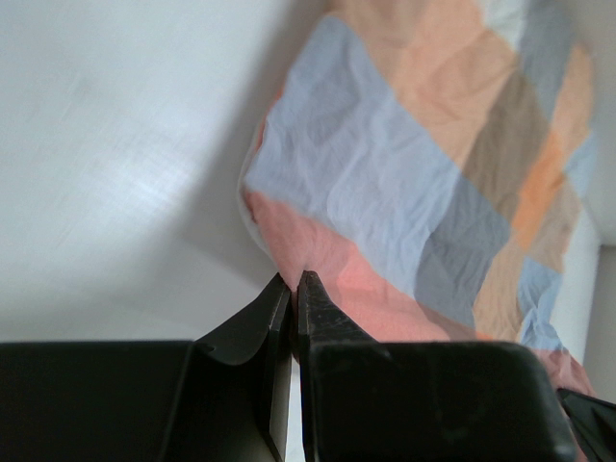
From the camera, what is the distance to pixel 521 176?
0.40m

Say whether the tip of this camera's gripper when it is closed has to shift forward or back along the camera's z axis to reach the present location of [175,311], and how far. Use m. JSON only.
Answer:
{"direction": "forward", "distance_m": 0.020}

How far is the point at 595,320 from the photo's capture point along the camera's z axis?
74.3 cm

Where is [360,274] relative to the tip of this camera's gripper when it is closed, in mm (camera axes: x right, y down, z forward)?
(37, 8, 91)

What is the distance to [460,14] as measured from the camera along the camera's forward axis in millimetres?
292

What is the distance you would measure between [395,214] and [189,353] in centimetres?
23.9

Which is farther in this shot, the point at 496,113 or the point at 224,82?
the point at 496,113

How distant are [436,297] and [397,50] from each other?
189 millimetres

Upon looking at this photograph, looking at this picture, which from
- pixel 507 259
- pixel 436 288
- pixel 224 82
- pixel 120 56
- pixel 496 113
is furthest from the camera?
pixel 507 259

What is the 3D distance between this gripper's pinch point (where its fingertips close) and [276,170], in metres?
0.06

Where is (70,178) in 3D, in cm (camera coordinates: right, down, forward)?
(-9.0, -2.2, 14.1)

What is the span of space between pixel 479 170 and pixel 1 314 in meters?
0.35

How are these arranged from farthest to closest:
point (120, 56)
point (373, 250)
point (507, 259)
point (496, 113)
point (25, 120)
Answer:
point (507, 259), point (496, 113), point (373, 250), point (120, 56), point (25, 120)

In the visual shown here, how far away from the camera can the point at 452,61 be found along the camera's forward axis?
296mm

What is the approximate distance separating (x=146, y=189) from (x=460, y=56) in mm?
269

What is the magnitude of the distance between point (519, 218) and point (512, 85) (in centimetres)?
14.1

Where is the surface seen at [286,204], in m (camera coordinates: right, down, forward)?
(-0.013, -0.016, 0.194)

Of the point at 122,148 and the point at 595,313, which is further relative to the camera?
the point at 595,313

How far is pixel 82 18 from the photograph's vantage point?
0.465 feet

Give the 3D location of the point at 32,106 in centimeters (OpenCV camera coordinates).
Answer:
(-9.9, -4.6, 13.2)

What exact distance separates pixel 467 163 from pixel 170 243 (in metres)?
0.26

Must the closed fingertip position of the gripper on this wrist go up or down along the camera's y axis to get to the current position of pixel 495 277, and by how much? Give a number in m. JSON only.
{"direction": "down", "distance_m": 0.026}

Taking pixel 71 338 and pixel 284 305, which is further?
pixel 71 338

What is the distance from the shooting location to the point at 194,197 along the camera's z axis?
6.87 inches

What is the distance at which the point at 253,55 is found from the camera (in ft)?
0.64

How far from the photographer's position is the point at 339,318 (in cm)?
9.4

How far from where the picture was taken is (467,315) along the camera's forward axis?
1.135 ft
